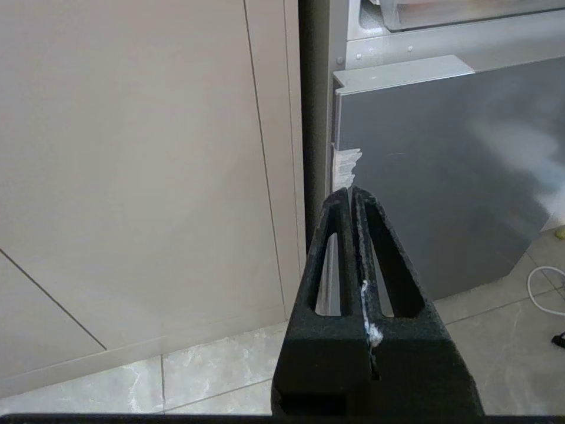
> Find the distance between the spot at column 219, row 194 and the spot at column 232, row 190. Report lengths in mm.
23
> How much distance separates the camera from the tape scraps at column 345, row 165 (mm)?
595
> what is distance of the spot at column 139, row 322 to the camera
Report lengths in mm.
914
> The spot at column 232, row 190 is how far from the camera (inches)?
27
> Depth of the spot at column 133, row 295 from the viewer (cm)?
83
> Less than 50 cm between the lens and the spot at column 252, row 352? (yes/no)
no
